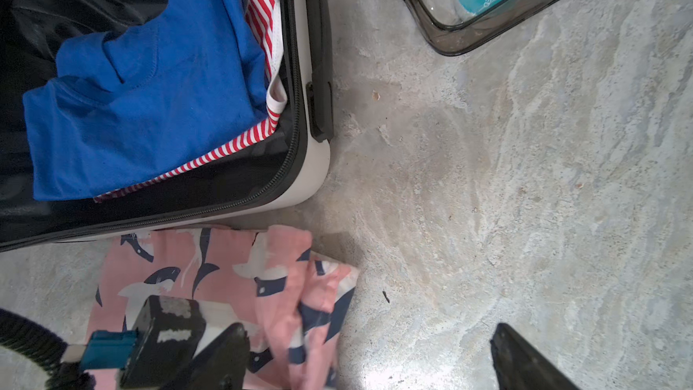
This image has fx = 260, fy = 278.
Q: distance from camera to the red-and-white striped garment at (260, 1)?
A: 9.3 inches.
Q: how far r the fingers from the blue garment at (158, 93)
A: 12.4 inches.
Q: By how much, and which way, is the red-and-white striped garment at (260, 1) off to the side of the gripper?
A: Left: 3.5 inches.
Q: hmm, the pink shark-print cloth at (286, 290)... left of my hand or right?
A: Left.
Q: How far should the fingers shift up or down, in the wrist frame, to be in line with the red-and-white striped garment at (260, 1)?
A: Up: 4.7 inches.
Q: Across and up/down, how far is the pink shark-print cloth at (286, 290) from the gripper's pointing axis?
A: Left: 2.6 inches, down: 3.8 inches.
